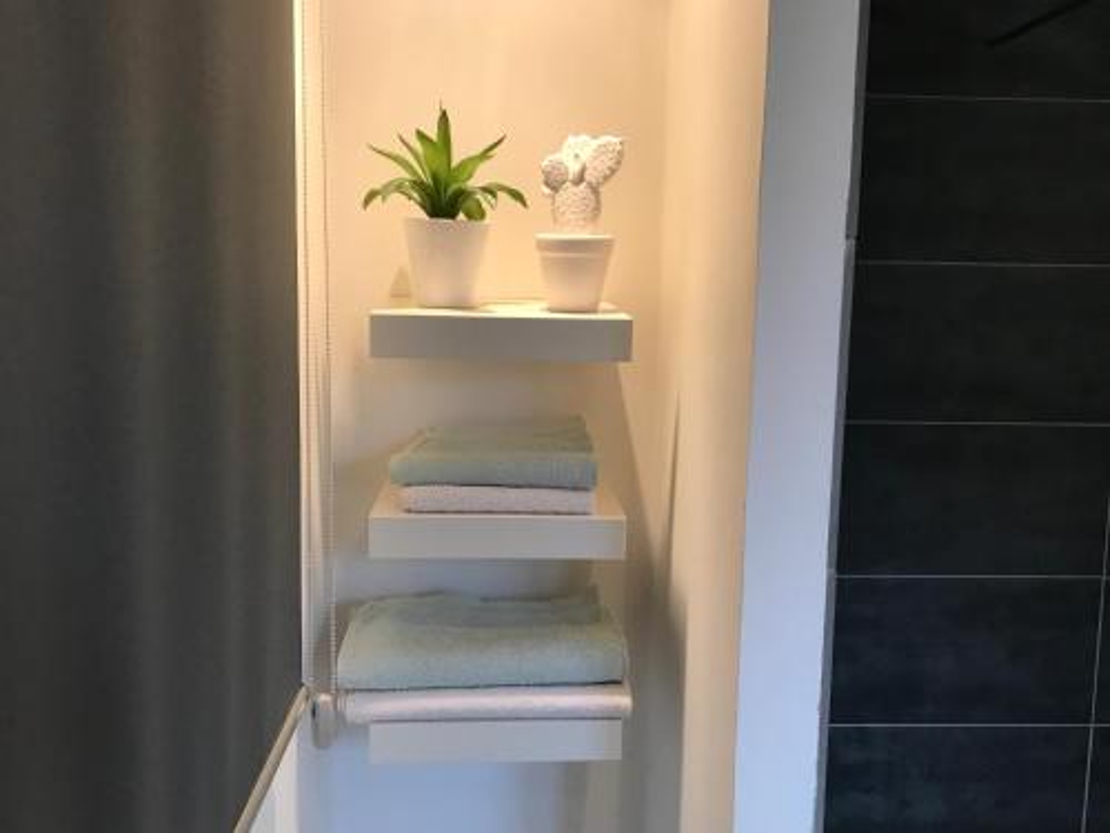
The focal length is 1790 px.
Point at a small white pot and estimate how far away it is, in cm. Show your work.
Pixel: (445, 261)
Edges: (442, 221), (447, 305)
Span in the image = √((447 − 442)² + (305 − 221)²) = 84 px
Real span ≈ 10.0 cm
Distance = focal length × real span ÷ span in the image = 1790 × 10.0 ÷ 84 = 213.1 cm
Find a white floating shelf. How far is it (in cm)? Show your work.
Pixel: (502, 334)
Edges: (371, 332), (631, 336)
Span in the image = √((631 − 371)² + (336 − 332)²) = 260 px
Real span ≈ 30.1 cm
Distance = focal length × real span ÷ span in the image = 1790 × 30.1 ÷ 260 = 207.2 cm
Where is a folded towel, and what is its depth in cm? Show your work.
Pixel: (491, 703)
Edges: (345, 707), (631, 700)
Span in the image = √((631 − 345)² + (707 − 700)²) = 286 px
Real span ≈ 33.6 cm
Distance = focal length × real span ÷ span in the image = 1790 × 33.6 ÷ 286 = 210.3 cm
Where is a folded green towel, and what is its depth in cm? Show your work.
Pixel: (480, 643)
Edges: (342, 645), (622, 640)
Span in the image = √((622 − 342)² + (645 − 640)²) = 280 px
Real span ≈ 33.5 cm
Distance = focal length × real span ÷ span in the image = 1790 × 33.5 ÷ 280 = 214.2 cm
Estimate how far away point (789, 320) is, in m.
1.819
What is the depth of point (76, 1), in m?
1.348
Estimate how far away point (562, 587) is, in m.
2.379
